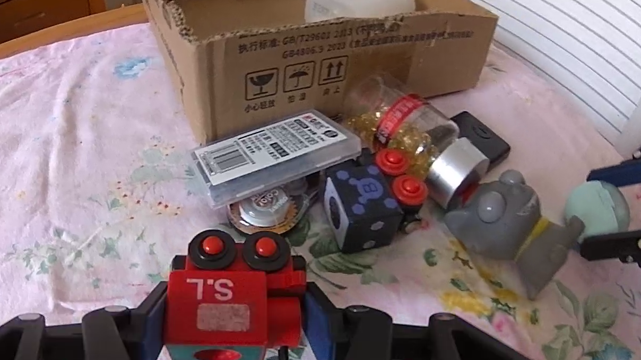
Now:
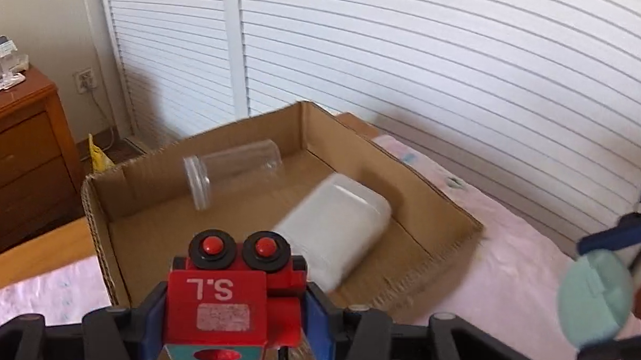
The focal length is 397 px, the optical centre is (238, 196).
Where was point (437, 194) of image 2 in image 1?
out of view
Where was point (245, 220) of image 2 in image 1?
[279, 14]
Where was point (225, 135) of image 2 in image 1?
out of view
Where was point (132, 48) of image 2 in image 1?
out of view
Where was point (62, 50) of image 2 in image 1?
out of view
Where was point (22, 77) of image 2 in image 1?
out of view
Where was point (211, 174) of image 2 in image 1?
out of view
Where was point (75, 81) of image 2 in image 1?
out of view
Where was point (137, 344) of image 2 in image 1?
on the gripper
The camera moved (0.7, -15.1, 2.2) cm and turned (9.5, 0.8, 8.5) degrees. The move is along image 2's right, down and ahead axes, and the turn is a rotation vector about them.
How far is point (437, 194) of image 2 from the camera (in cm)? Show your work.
Match in image 1: out of view, so can't triangulate
Estimated depth ≈ 27.9 cm
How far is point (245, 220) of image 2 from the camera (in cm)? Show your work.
Match in image 1: (279, 14)
Lens distortion: too large to triangulate
Estimated depth ≈ 37.5 cm
